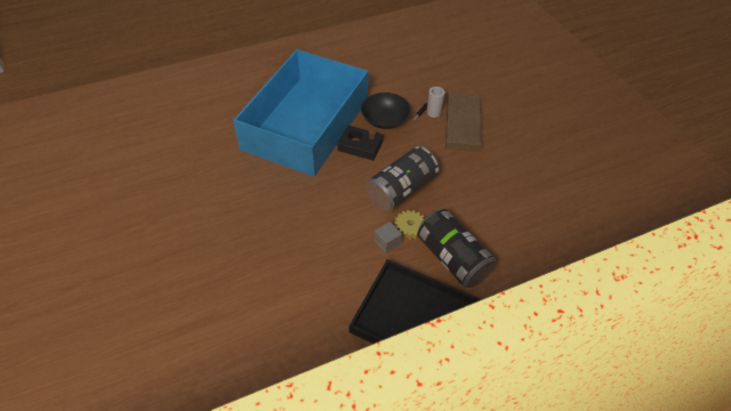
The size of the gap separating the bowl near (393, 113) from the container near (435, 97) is 3.7 centimeters.
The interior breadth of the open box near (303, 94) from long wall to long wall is 15.4 centimeters.
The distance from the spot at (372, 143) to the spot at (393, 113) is 11.1 centimeters.
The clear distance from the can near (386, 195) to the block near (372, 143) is 5.5 centimeters.
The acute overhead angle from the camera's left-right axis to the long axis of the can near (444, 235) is 55°.
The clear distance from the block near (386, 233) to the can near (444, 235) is 2.5 centimeters.
